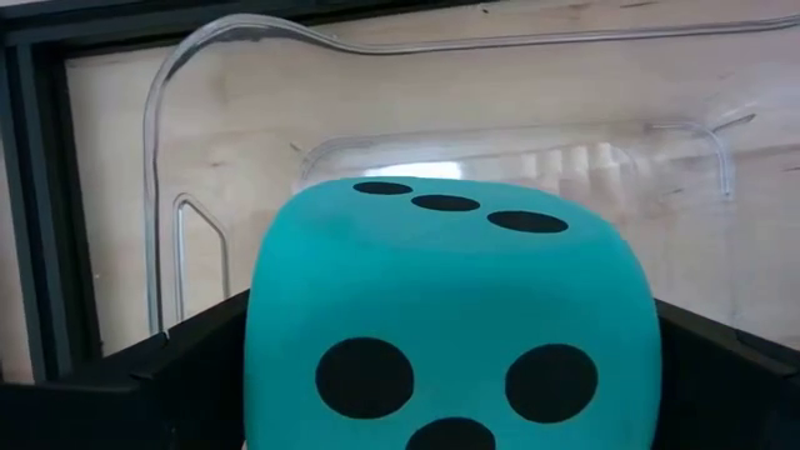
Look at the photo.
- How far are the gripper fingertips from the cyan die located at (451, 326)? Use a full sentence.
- Right now, the cyan die located at (451, 326) is 4.5 centimetres from the gripper tips.
